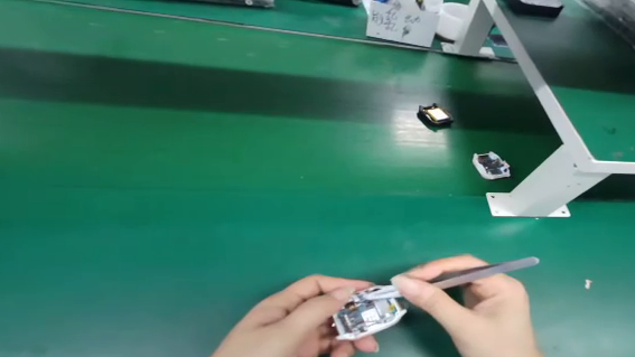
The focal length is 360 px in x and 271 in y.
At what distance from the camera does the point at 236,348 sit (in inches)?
9.25

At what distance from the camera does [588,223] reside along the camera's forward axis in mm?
340

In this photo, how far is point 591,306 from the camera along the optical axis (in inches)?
11.17

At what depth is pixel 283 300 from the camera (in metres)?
0.270

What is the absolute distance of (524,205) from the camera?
13.00 inches

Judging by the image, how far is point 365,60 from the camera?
57.7 cm

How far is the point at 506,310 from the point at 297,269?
186 millimetres

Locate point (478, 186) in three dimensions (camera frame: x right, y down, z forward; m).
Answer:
(0.183, 0.013, 0.383)

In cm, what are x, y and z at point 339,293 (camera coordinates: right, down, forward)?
(1.7, 10.8, 26.3)

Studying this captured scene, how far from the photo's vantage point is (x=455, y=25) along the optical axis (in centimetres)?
58.3

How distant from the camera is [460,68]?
0.600 metres

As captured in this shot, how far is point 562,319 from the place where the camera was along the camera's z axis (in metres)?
0.281

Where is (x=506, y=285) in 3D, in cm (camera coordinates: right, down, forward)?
(12.7, 9.9, 22.2)
